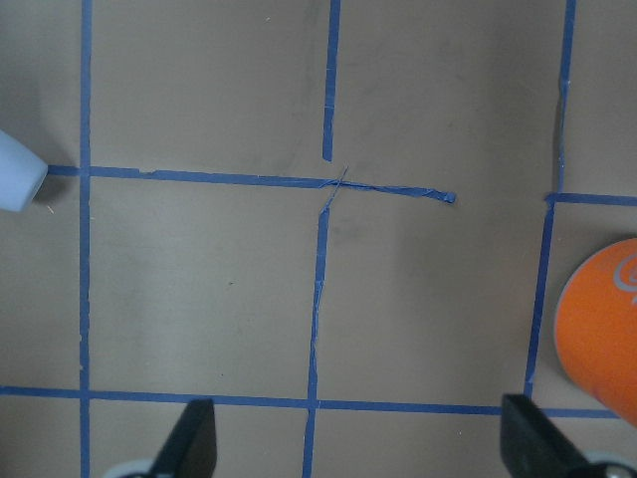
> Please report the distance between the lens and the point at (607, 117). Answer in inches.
~18.6 inches
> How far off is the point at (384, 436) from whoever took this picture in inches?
~20.3 inches
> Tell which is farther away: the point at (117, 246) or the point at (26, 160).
the point at (117, 246)
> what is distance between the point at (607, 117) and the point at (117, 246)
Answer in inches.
~20.6 inches
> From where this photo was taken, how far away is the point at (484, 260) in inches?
~19.3 inches
